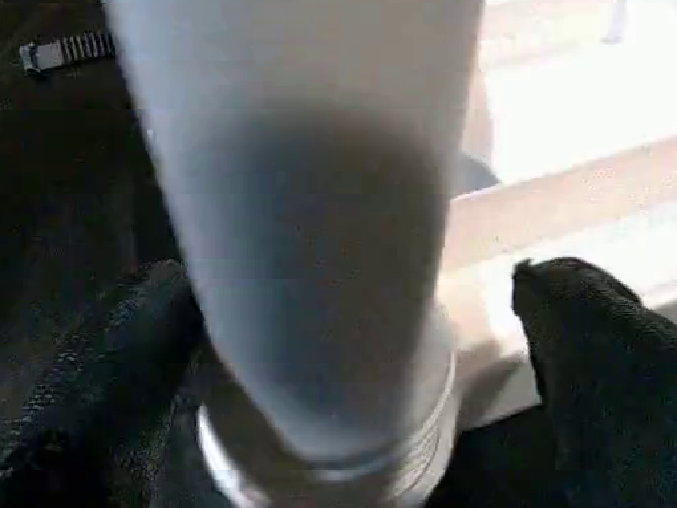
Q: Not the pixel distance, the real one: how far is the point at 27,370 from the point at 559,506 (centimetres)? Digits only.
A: 14.8
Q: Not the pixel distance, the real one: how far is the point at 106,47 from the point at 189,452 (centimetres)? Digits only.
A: 25.7
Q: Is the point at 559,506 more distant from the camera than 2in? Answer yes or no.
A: Yes
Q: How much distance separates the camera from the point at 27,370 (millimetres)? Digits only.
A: 151
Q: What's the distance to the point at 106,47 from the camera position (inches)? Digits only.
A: 11.8
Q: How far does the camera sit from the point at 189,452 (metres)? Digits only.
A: 0.136
